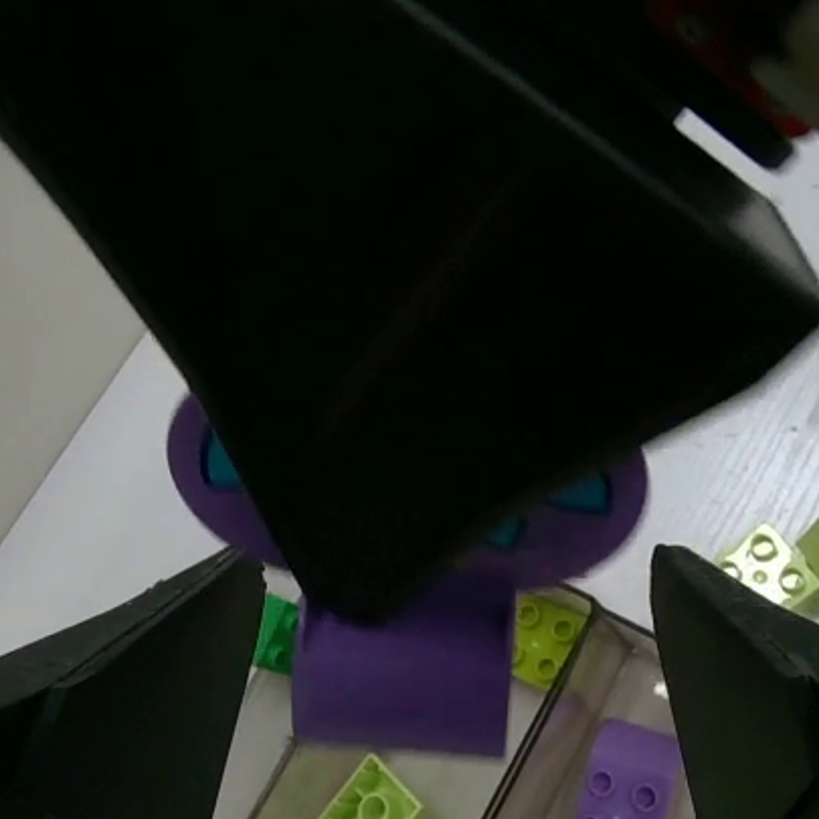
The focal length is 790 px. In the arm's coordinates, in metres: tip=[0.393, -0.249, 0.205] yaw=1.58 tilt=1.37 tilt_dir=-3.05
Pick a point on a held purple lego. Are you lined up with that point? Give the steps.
Held purple lego: pixel (403, 678)
Going straight down, the gripper lands at: (650, 719)
Gap right in the image: about 0.009 m (measured in the arm's xy plane; from this camera angle, the point appears left of the landing spot)
Gap up in the image: about -0.029 m (measured in the arm's xy plane; from this camera angle, the point appears above the landing spot)
Image right, in the arm's axes = (cos(yaw), sin(yaw)) = (cos(1.58), sin(1.58)) = (-0.009, 1.000)
Image up, in the arm's axes = (-sin(yaw), cos(yaw)) = (-1.000, -0.009)
Move = gap right * image right + gap up * image up = 0.009 * (-0.009, 1.000) + (-0.029) * (-1.000, -0.009) = (0.029, 0.009) m
Target = tip + move = (0.393, -0.249) + (0.029, 0.009) = (0.422, -0.240) m
Length of the move = sqrt(0.029^2 + 0.009^2) = 0.030 m
Lined up (within 0.02 m)? 0.030 >= 0.02, so no
